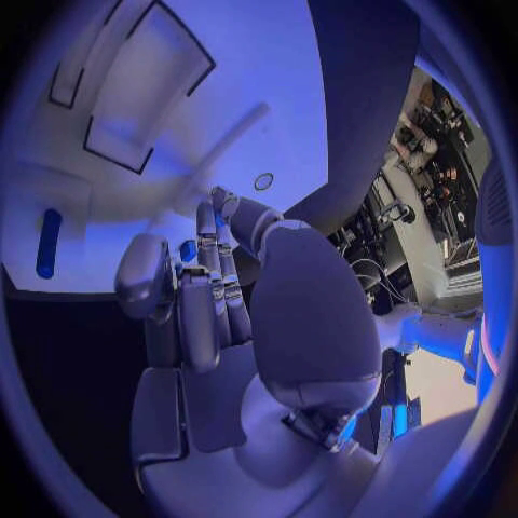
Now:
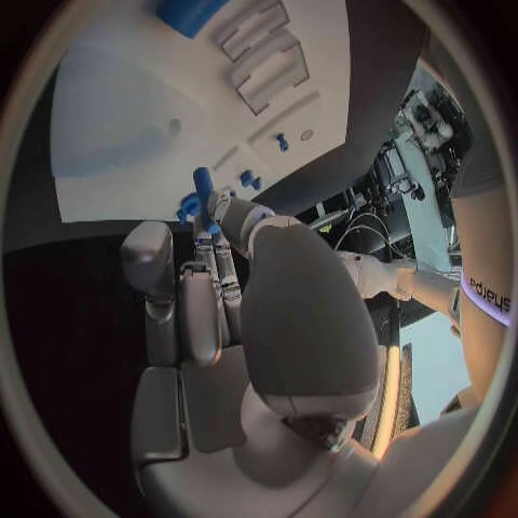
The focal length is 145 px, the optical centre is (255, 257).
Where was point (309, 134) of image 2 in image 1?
[267, 180]
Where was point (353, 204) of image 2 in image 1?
[344, 241]
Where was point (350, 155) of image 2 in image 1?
[336, 197]
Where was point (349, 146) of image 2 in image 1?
[334, 185]
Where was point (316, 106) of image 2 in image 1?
[270, 130]
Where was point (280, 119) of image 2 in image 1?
[207, 164]
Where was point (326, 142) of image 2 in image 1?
[301, 186]
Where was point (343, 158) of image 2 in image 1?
[328, 201]
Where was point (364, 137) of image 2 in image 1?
[353, 171]
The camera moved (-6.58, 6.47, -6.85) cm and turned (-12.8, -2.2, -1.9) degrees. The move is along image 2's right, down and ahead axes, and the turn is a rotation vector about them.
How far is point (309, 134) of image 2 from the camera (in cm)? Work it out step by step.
In image 1: (267, 180)
Lens distortion: too large to triangulate
Estimated depth ≈ 19.8 cm
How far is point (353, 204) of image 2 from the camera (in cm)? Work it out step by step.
In image 1: (344, 241)
Lens distortion: too large to triangulate
Estimated depth ≈ 116.7 cm
